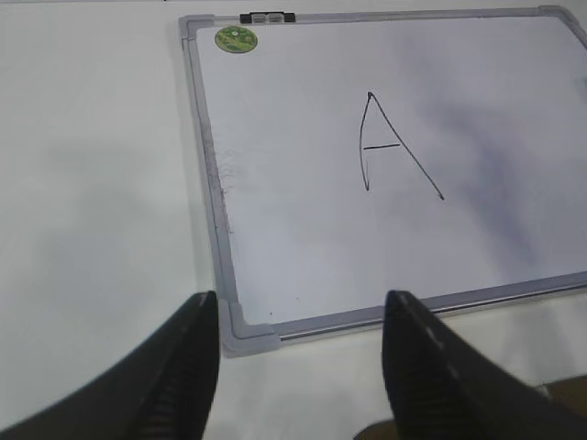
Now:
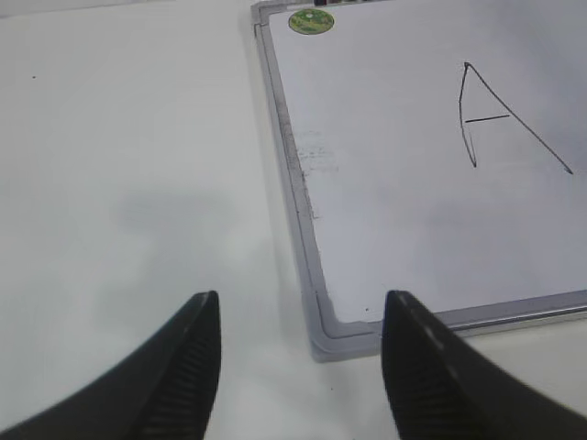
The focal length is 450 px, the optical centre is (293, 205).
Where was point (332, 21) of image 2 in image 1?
[256, 41]
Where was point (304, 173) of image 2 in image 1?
[223, 191]
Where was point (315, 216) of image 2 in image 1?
[230, 231]
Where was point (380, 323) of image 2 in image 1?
[280, 325]
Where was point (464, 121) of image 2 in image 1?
[363, 148]
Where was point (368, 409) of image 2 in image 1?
[266, 396]
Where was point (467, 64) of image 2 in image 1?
[370, 94]
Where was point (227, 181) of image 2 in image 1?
[152, 194]
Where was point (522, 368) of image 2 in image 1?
hidden
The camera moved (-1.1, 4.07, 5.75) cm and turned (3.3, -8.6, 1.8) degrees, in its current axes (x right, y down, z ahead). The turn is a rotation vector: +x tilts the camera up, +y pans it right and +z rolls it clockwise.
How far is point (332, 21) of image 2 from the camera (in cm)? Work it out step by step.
Same point in image 1: (256, 41)
Lens distortion: small
Without the rotation = (256, 41) rotated by (-3.3, 8.6, -1.8) degrees = (319, 70)
Parallax in y = 70 - 21 = 49 px
Pixels from centre = 70 - 205 = -135 px
Depth = (focal length · move down - pixels from centre · move ahead) / parallax = (450 · 4.07 - (-135) · 5.75) / 49 = (1831.5 - (-776.25)) / 49 = 2607.75 / 49 = 53.2 cm
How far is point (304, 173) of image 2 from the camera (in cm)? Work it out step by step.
Same point in image 1: (223, 191)
Lens distortion: small
Without the rotation = (223, 191) rotated by (-3.3, 8.6, -1.8) degrees = (291, 218)
Parallax in y = 218 - 173 = 45 px
Pixels from centre = 218 - 205 = 13 px
Depth = (focal length · move down - pixels from centre · move ahead) / parallax = (450 · 4.07 - 13 · 5.75) / 45 = (1831.5 - 74.75) / 45 = 1756.75 / 45 = 39.0 cm
